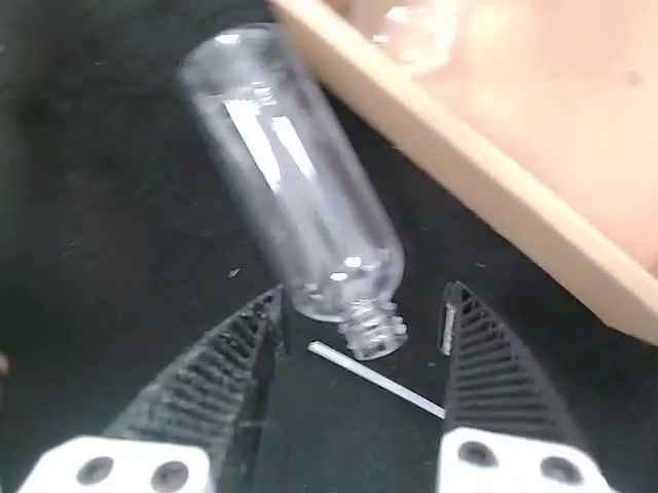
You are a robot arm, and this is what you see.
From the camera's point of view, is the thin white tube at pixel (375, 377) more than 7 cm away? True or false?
true
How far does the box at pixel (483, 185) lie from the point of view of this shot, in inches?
roughly 5.2 in
